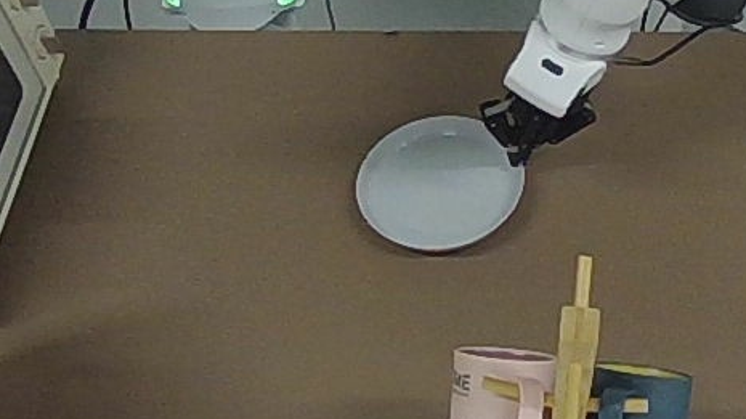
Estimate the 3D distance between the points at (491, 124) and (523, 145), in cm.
6.7
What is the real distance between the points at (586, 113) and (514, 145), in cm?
8.6
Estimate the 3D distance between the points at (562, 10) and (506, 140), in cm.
20.2
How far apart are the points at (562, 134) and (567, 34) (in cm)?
19.2
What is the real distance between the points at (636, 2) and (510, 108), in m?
0.199
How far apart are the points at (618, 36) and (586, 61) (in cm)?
3.7
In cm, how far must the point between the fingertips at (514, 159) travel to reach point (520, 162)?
1.3
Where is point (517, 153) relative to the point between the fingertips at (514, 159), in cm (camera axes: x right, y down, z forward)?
0.3, -0.6, -2.8
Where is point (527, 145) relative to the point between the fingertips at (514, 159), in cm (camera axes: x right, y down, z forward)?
1.4, -1.4, -3.1
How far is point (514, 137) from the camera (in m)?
1.052
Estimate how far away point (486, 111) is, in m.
1.008
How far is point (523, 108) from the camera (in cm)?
99.7
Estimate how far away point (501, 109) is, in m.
1.004
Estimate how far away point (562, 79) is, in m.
0.895
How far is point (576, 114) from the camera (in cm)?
105.0
